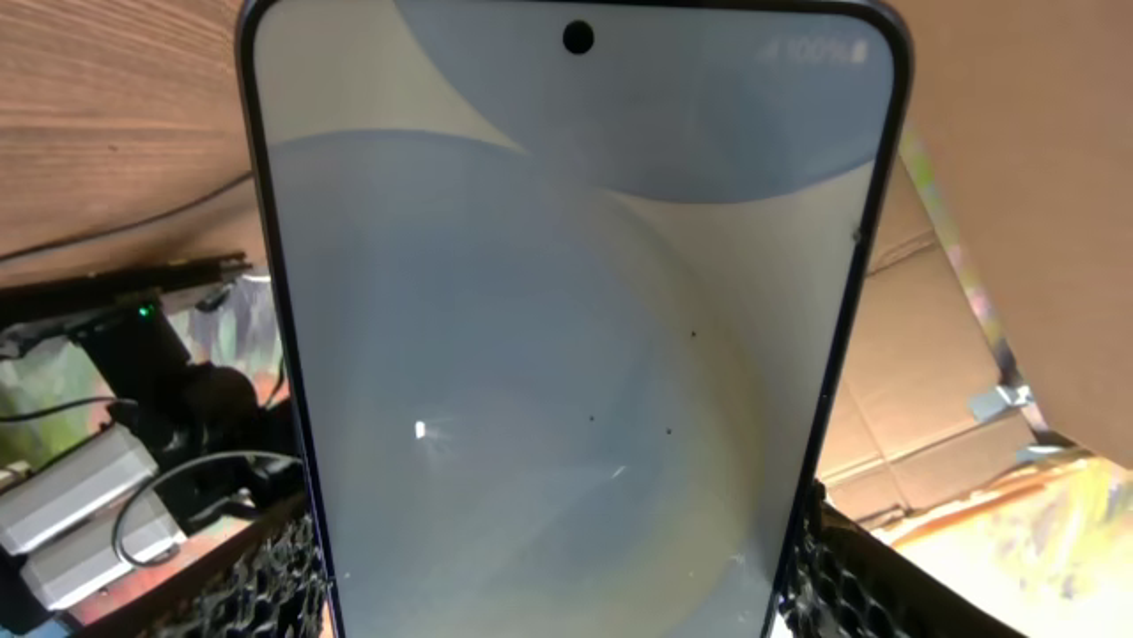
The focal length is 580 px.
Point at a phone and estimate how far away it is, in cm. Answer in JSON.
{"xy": [572, 178], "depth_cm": 6.8}
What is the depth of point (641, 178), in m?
0.067
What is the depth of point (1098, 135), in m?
0.471
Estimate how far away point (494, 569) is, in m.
0.090
